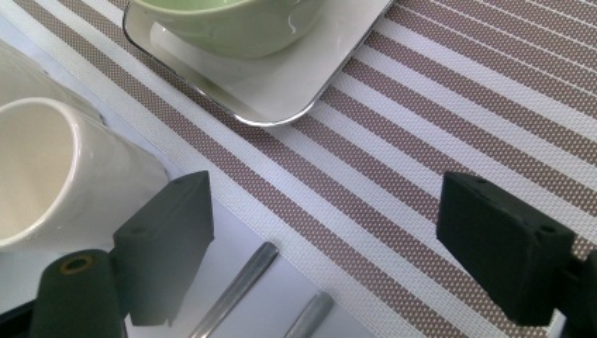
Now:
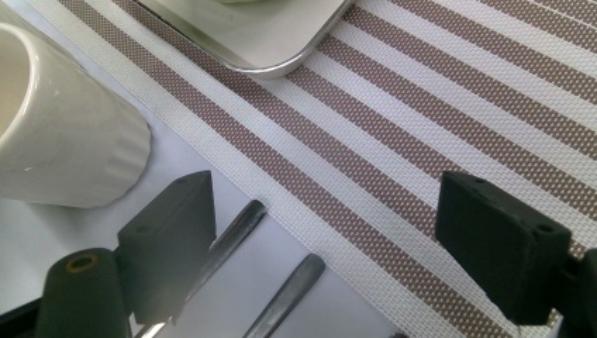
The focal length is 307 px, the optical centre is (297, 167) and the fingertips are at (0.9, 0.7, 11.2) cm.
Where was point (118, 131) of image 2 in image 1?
[142, 182]
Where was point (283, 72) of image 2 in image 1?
[290, 122]
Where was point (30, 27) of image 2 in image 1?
[55, 83]
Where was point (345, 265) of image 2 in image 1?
[351, 301]
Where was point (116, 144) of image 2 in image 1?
[139, 194]
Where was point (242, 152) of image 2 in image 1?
[254, 196]
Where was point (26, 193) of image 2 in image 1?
[60, 245]
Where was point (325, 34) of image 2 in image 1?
[327, 87]
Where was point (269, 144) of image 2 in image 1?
[279, 188]
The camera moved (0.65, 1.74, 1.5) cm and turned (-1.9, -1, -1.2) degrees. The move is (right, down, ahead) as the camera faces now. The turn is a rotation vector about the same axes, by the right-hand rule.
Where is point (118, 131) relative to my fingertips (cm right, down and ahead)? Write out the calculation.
Match in image 1: (142, 182)
Lens distortion: small
With the camera's turn undone = (142, 182) rotated by (1.9, 1, 1.2) degrees = (149, 169)
Shift in y = 169 - 131 = 38 px
Pixels from centre = 169 - 167 = 2 px
Depth = (focal length * move down - pixels from centre * move ahead) / shift = (307 * 1.74 - 2 * 1.5) / 38 = (534.18 - 3) / 38 = 531.18 / 38 = 14.0 cm
Right of the camera = (x - centre x) * depth / focal length = (118 - 297) * 14.0 / 307 = -8.2 cm
Down from the camera = (y - centre y) * depth / focal length = (131 - 167) * 14.0 / 307 = -1.6 cm
Offset = (right, down, depth) - fingertips = (-8.2, -1.6, 14.0) - (0.9, 0.7, 11.2) = (-9.1, -2.3, 2.8) cm
If I closed now, would that point be between the fingertips? no
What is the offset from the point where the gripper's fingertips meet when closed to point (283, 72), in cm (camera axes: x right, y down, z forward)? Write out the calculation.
Match in image 1: (290, 122)
Lens distortion: small
With the camera's turn undone = (290, 122) rotated by (1.9, 1, 1.2) degrees = (296, 111)
Shift in y = 111 - 72 = 39 px
Pixels from centre = 111 - 167 = -56 px
Depth = (focal length * move down - pixels from centre * move ahead) / shift = (307 * 1.74 - (-56) * 1.5) / 39 = (534.18 - (-84)) / 39 = 618.18 / 39 = 15.9 cm
Right of the camera = (x - centre x) * depth / focal length = (283 - 297) * 15.9 / 307 = -0.7 cm
Down from the camera = (y - centre y) * depth / focal length = (72 - 167) * 15.9 / 307 = -4.9 cm
Offset = (right, down, depth) - fingertips = (-0.7, -4.9, 15.9) - (0.9, 0.7, 11.2) = (-1.6, -5.6, 4.7) cm
If I closed now, would that point be between the fingertips? no
